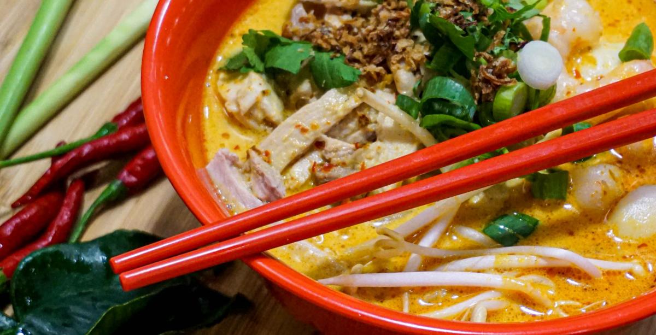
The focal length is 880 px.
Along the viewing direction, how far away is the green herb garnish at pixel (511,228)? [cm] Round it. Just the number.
26
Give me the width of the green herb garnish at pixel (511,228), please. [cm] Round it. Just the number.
1
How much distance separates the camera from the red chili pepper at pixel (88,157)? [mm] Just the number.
302
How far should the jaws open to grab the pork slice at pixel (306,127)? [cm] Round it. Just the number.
1
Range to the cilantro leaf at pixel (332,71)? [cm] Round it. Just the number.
27
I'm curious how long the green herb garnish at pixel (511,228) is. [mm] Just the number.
16
